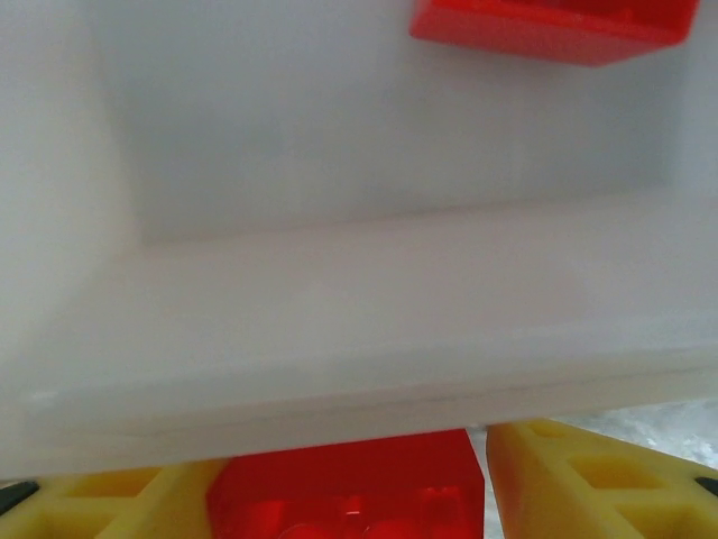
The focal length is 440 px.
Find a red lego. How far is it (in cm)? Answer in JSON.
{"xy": [407, 487], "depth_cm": 7.4}
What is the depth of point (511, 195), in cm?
8.4
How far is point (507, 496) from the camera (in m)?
0.08
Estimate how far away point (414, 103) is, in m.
0.08
